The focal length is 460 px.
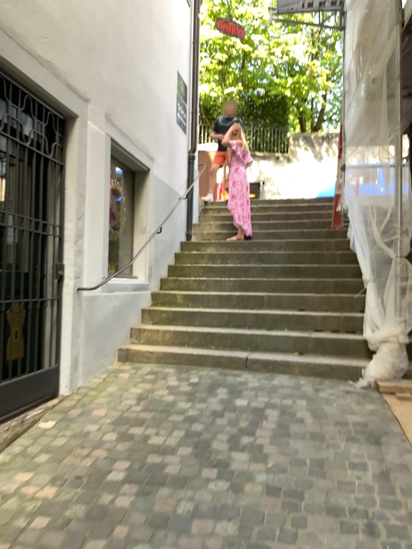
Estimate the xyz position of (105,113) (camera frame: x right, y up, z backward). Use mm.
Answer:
(-898, 1407, -4074)

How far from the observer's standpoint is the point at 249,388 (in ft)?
11.7

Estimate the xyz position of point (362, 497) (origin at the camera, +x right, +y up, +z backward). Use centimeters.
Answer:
(73, -105, -216)

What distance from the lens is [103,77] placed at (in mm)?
3984

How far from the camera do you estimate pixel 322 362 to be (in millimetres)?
4031

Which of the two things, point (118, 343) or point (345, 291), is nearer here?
point (118, 343)

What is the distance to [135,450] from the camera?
2.63 m

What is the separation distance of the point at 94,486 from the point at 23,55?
2.53 meters

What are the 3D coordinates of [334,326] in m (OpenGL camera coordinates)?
(1.24, -0.52, -4.48)

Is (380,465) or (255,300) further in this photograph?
(255,300)

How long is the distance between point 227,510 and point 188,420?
37.3 inches

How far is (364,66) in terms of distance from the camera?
3.89 metres

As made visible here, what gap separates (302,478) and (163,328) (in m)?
2.68

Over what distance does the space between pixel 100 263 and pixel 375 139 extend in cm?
256

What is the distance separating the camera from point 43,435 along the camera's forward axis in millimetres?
2840

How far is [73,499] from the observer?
219cm

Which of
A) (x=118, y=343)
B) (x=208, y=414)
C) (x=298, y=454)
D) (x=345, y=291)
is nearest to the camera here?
(x=298, y=454)

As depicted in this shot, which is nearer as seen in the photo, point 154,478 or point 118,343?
point 154,478

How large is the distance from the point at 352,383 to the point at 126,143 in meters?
3.12

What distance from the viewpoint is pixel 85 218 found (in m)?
3.70

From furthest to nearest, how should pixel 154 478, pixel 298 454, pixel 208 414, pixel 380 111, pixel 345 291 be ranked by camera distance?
pixel 345 291
pixel 380 111
pixel 208 414
pixel 298 454
pixel 154 478

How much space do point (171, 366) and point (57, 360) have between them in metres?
1.02

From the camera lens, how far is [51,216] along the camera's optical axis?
3.47 m
